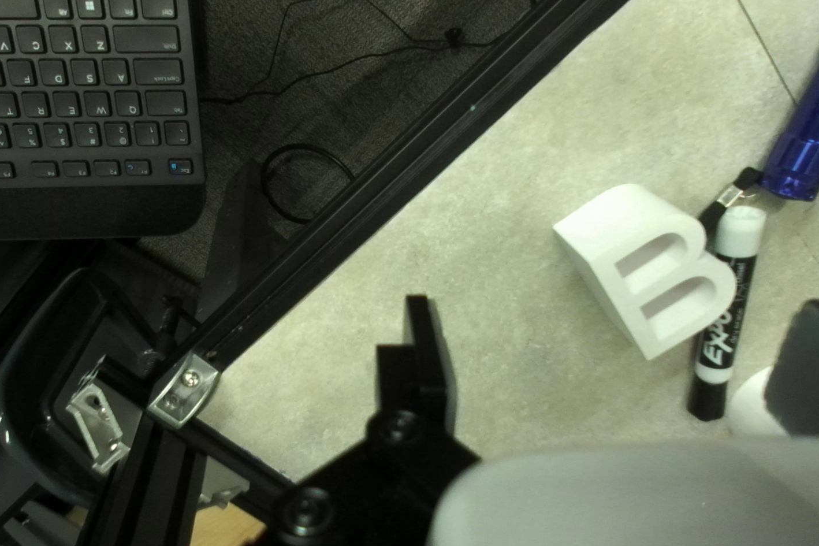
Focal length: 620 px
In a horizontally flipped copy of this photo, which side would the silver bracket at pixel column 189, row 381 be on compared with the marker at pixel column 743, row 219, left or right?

right

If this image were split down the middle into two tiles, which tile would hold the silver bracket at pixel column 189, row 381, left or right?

left

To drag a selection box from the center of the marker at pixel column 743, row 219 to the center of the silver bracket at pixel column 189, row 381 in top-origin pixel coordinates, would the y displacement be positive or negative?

positive

